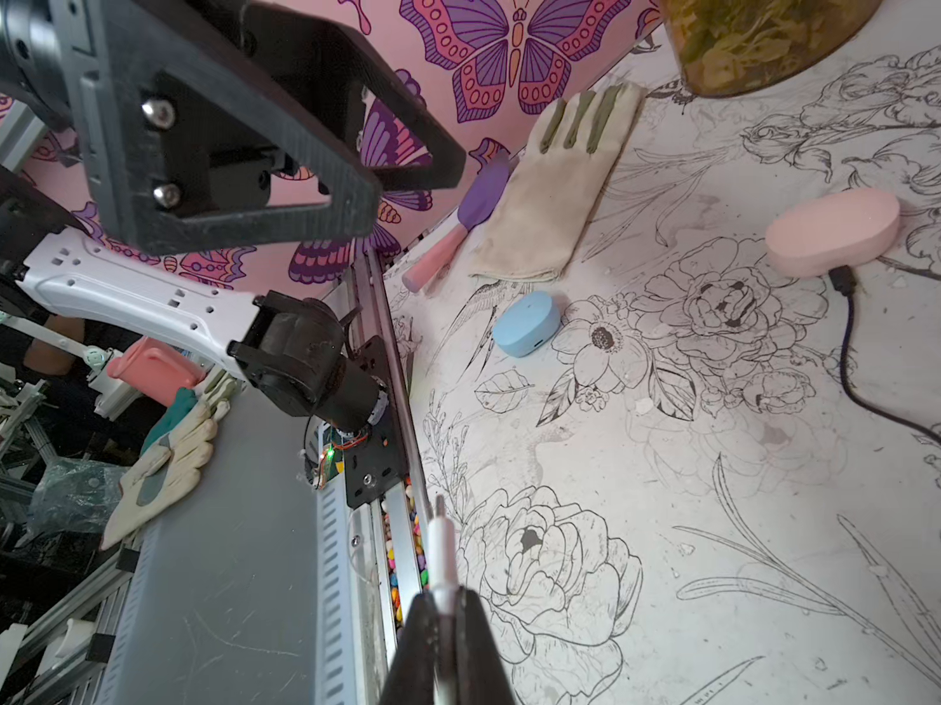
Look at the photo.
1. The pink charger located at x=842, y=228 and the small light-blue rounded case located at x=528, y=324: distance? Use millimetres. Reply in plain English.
Between the pink charger located at x=842, y=228 and the small light-blue rounded case located at x=528, y=324, the distance is 198 mm.
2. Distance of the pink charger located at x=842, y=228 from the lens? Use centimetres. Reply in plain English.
From the lens, the pink charger located at x=842, y=228 is about 24.3 cm away.
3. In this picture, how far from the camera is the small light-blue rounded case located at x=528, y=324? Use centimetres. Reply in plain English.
The camera is separated from the small light-blue rounded case located at x=528, y=324 by 35.8 cm.
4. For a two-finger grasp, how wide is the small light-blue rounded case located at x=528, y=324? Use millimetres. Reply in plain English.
For the small light-blue rounded case located at x=528, y=324, the width is 56 mm.
